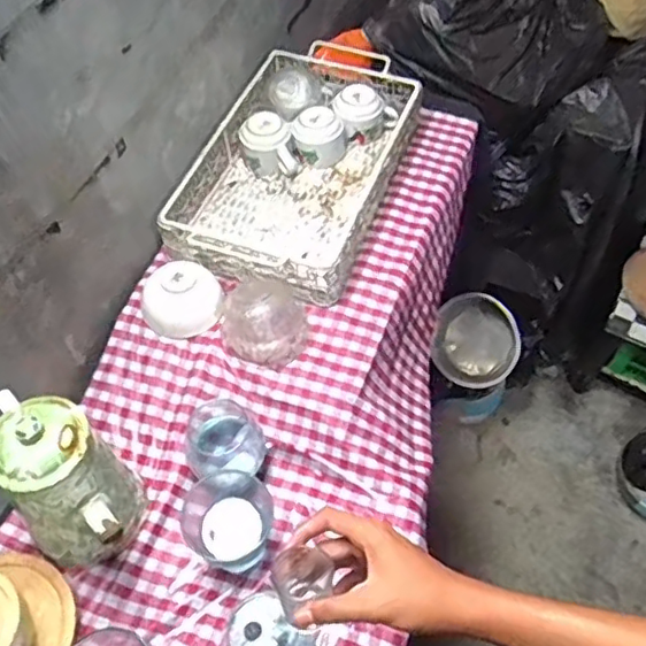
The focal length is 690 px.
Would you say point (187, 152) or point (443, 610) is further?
point (187, 152)

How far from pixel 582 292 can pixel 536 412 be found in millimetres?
408

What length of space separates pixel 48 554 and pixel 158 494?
0.131 meters

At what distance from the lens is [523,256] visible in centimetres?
140.4

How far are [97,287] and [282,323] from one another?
0.811 feet

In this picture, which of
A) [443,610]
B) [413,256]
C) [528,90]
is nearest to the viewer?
[443,610]

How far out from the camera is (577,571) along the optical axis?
4.892ft

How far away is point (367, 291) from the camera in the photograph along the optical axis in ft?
3.106

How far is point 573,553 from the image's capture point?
1.515 m

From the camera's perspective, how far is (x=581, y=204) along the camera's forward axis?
121.8cm

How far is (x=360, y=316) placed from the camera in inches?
36.44

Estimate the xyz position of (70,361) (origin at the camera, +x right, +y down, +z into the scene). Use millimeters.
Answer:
(-321, 49, 873)

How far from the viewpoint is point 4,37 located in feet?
2.042

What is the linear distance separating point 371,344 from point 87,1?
0.510 meters

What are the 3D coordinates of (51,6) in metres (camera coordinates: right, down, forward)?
(-0.264, -0.307, 0.666)

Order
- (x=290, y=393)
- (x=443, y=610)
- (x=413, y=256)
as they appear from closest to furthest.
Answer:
(x=443, y=610)
(x=290, y=393)
(x=413, y=256)

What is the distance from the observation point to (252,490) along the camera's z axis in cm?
74.7

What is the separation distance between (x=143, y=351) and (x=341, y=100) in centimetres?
50.2

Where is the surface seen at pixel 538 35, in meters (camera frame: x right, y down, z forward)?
(0.362, -0.484, 1.153)

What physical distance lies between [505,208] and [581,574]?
815 mm

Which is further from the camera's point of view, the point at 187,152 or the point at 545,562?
the point at 545,562

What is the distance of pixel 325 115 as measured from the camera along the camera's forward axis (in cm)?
106.7

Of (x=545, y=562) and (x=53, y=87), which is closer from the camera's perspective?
(x=53, y=87)
